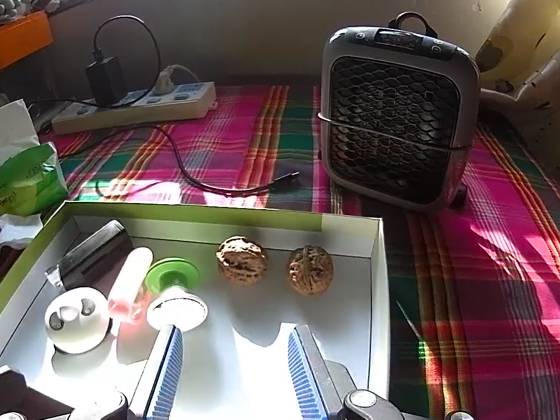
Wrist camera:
Compute the depth of the box at column 235, row 400 in camera coordinates. (in cm) Digits only. 16.5
Find the distance between the walnut at column 309, row 268 and the camera. (in cm) Digits only. 19.2
With the gripper opened to 5 centimeters, will the walnut at column 309, row 268 fit between the fingers? Answer yes or no. yes
